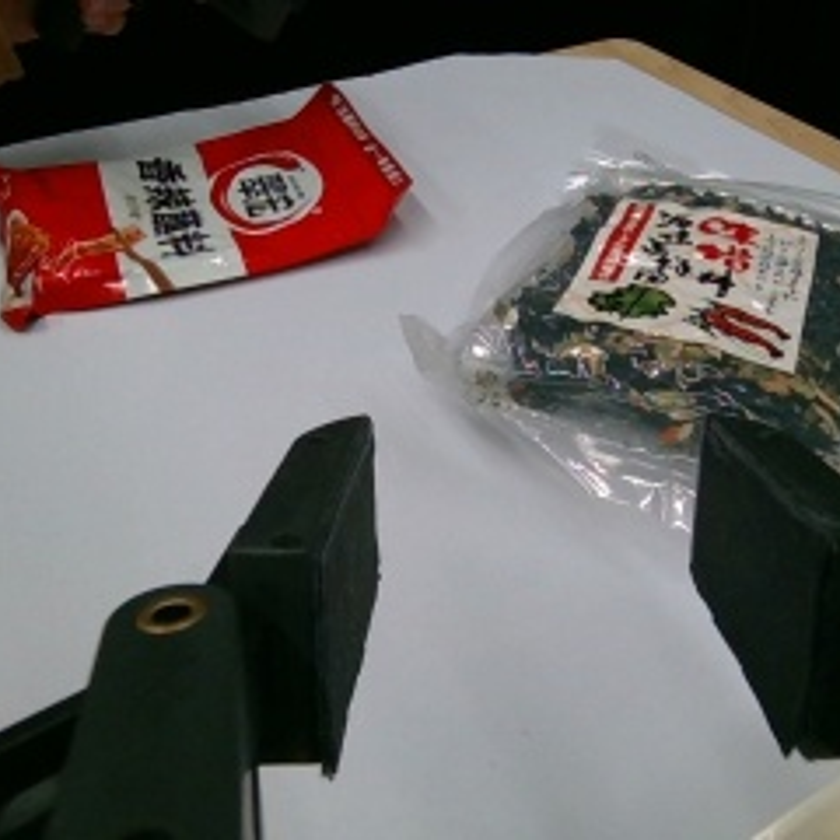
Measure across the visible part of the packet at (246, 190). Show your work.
Physical size ≈ 20.4 cm
Edges: (3, 244), (393, 158)
Size in the image = √((393 - 3)² + (244 - 158)²) = 399 px
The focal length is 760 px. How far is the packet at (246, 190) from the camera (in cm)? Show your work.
Distance from the camera = focal length · physical size / size in the image = 760 · 20.4 / 399 = 38.9 cm
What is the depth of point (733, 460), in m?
0.09
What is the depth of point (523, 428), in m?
0.28
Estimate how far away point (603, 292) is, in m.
0.34
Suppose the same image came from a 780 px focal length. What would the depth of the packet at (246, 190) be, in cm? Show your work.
Distance from the camera = focal length · physical size / size in the image = 780 · 20.4 / 399 = 39.9 cm
